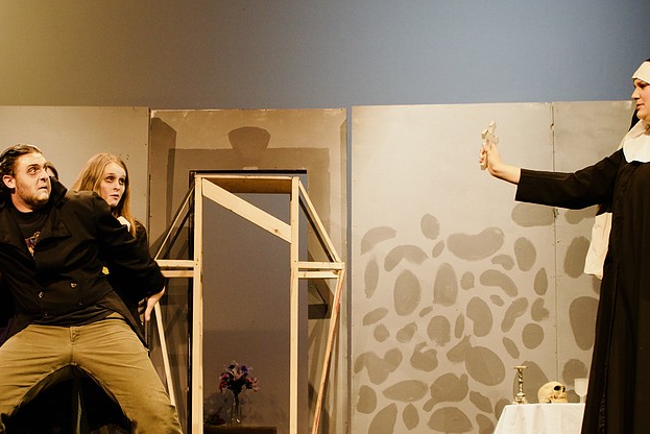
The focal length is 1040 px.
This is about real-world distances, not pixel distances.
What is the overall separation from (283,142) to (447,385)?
154cm

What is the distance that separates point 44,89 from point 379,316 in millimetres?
2464

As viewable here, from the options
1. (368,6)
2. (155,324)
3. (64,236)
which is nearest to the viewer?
(64,236)

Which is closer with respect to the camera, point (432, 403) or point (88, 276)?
point (88, 276)

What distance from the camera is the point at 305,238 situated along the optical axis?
5.68 metres

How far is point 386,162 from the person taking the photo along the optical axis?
560cm

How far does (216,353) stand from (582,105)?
2398 millimetres

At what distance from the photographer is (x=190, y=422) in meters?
5.27

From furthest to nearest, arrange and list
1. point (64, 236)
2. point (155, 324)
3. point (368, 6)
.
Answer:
point (368, 6) → point (155, 324) → point (64, 236)

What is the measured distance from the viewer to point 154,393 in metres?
3.42

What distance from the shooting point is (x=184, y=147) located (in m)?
5.59

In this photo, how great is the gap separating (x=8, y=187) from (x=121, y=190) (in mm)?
798

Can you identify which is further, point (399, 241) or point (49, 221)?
point (399, 241)

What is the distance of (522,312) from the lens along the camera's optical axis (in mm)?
5473

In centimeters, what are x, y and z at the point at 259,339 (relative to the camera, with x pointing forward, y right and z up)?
(588, -37, -69)

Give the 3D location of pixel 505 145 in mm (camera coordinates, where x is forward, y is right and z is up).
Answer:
(5608, 954, 377)

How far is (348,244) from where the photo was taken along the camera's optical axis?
221 inches

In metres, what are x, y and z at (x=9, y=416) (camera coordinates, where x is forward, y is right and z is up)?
(3.42, -1.05, -0.67)

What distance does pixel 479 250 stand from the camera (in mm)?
5531

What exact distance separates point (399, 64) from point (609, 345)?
3136 millimetres

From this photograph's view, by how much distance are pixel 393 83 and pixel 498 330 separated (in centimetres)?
161

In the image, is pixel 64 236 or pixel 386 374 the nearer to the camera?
pixel 64 236

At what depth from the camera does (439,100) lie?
613 centimetres
